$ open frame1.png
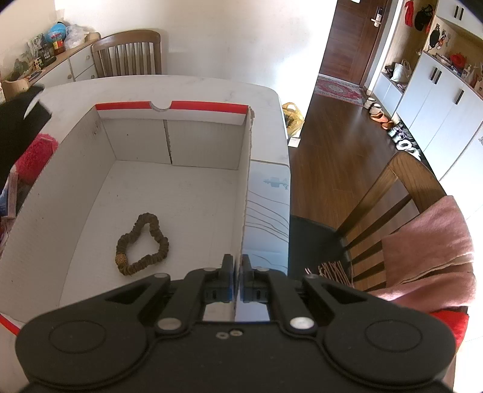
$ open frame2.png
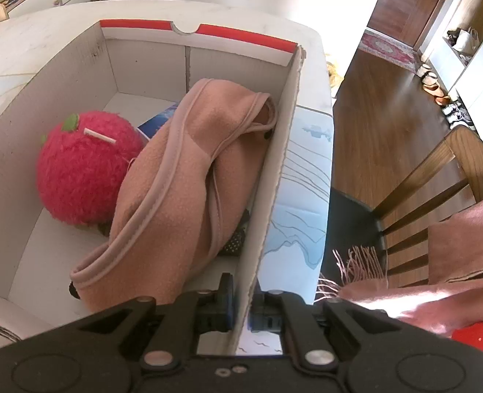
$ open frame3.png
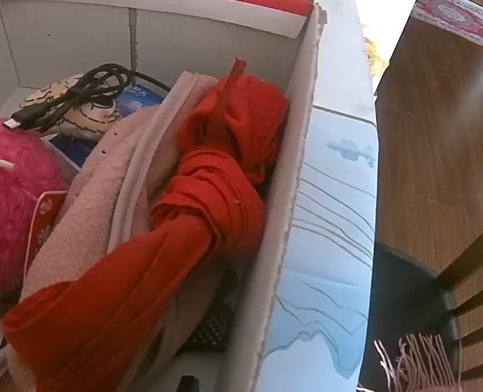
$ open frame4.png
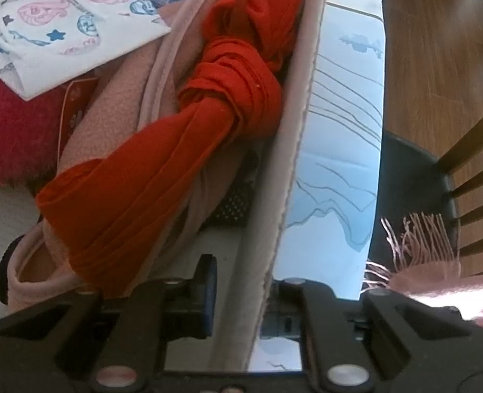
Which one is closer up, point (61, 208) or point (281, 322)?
point (281, 322)
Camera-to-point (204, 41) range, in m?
around 0.184m
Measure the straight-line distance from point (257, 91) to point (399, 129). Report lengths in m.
around 1.137m
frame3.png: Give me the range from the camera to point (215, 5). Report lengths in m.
around 0.230m
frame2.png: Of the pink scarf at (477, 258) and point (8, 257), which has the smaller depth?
point (8, 257)
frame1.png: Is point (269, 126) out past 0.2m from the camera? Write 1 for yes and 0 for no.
1
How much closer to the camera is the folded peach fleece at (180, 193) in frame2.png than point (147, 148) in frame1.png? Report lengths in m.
0.143m
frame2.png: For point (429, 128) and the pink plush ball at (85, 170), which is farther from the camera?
point (429, 128)
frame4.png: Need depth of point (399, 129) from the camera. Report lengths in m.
around 1.170m
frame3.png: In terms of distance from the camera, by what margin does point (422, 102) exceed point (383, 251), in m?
around 1.017m
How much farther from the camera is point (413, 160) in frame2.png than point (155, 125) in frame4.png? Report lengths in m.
1.283m
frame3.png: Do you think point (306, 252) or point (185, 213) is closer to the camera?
point (185, 213)
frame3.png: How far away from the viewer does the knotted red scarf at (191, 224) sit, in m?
around 0.161m
